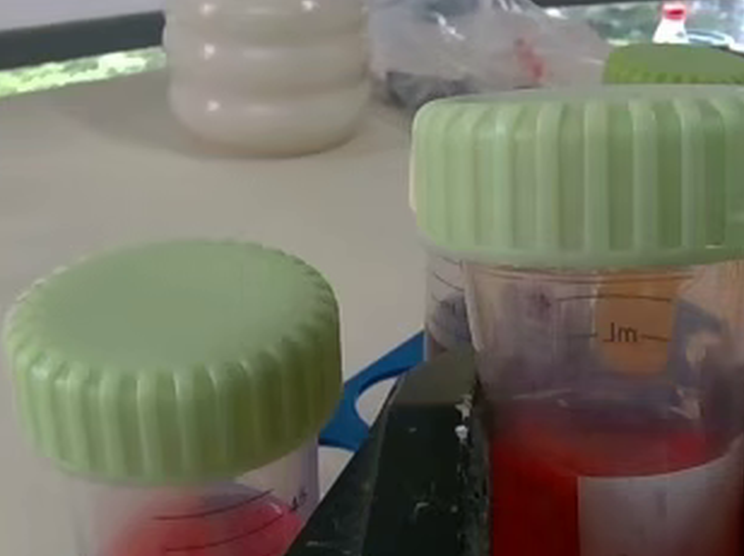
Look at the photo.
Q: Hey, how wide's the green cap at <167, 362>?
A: Approximately 31 mm
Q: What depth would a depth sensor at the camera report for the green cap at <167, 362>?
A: Approximately 88 mm
